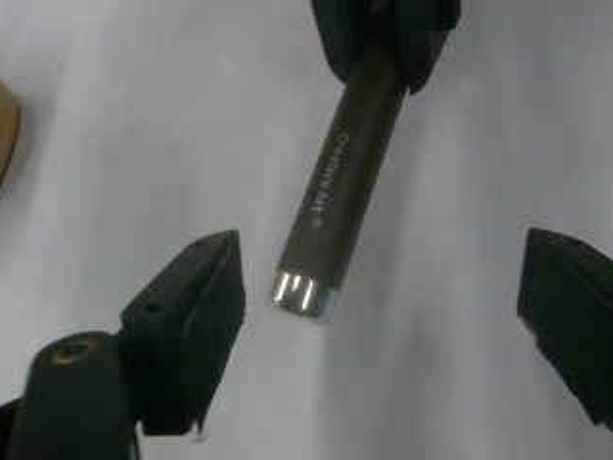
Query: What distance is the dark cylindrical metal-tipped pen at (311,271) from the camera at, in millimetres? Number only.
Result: 108
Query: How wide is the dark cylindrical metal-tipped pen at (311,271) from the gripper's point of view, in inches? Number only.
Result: 0.7
